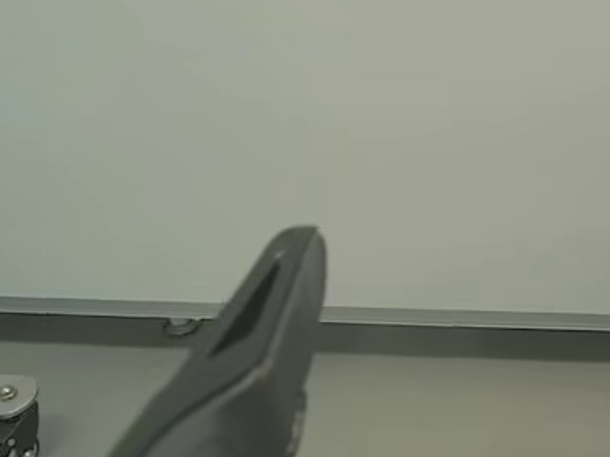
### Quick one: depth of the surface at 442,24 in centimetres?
57.3

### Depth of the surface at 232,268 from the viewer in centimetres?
75.8

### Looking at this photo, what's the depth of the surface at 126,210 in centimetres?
74.5

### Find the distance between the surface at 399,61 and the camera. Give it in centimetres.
59.8

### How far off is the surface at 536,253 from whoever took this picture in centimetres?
66.5

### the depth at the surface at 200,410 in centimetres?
8.6

